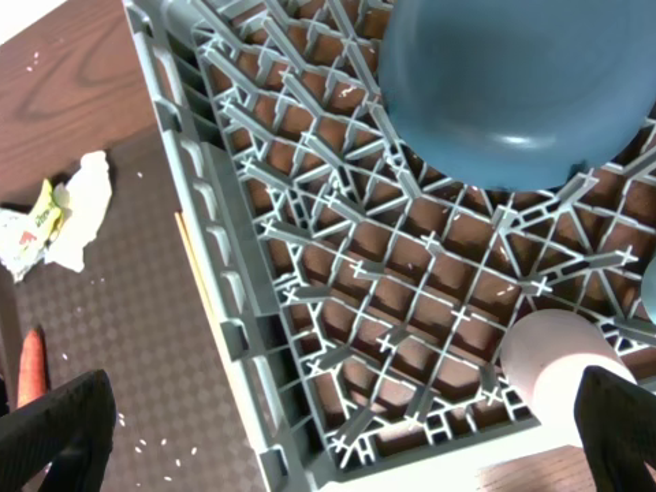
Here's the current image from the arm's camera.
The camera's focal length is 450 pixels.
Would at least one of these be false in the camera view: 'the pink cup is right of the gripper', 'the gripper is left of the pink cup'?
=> no
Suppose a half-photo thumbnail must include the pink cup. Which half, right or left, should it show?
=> right
